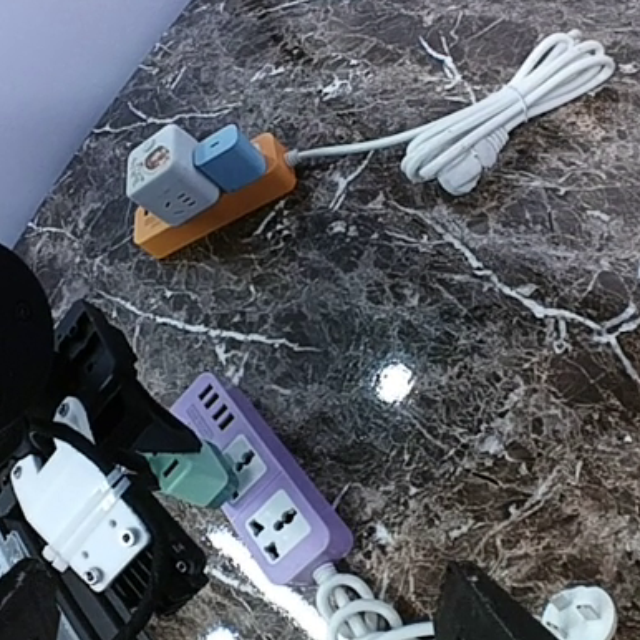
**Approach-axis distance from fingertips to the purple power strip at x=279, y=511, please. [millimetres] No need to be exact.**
about 173 mm

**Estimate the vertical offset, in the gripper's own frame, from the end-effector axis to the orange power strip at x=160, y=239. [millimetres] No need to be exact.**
77 mm down

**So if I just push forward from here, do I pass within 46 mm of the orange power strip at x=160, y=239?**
no

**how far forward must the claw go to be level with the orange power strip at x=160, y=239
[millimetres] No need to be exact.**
about 424 mm

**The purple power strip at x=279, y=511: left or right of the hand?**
right

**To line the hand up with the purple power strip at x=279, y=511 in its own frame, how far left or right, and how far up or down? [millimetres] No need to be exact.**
18 mm right and 157 mm down

